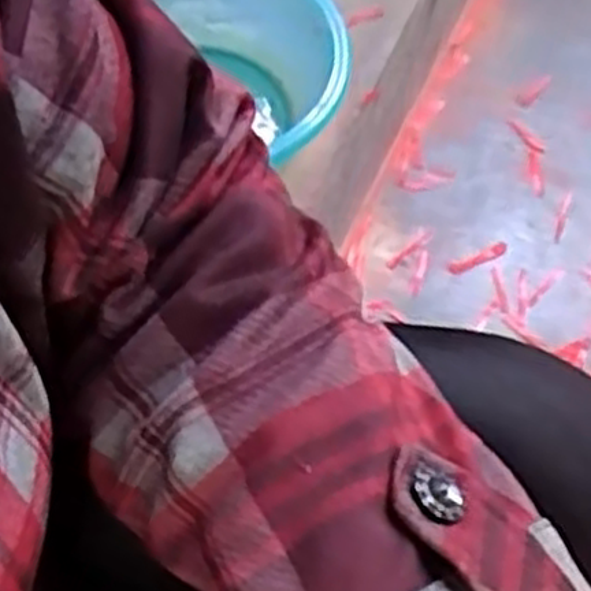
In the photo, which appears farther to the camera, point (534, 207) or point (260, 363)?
point (534, 207)

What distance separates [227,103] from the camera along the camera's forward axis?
0.320 m

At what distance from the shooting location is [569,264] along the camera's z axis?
950 mm

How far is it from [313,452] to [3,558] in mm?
92

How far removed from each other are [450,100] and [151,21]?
772 mm

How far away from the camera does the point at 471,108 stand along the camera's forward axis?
1044 mm

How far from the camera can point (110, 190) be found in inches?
11.53

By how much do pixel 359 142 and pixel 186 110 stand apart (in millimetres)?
564

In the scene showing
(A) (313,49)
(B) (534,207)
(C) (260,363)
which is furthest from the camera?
(B) (534,207)

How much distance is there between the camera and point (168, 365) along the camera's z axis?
30.2 centimetres

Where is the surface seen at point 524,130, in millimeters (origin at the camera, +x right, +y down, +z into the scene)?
(234, -168, 1030)

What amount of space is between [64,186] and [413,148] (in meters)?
0.765

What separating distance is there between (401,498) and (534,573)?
4.1 centimetres

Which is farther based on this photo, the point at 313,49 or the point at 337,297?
the point at 313,49

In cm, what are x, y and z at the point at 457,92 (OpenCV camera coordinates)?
(17.0, -21.2, 105.7)

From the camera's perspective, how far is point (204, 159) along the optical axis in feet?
1.021

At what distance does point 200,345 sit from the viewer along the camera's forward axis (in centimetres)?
30.6

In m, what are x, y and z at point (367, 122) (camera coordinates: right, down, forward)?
(0.060, -0.146, 0.846)

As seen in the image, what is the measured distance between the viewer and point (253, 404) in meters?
0.294

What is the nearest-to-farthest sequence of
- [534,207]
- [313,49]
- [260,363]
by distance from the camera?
[260,363] < [313,49] < [534,207]

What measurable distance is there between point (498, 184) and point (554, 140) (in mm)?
78

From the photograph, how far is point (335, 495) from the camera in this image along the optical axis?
27.3cm
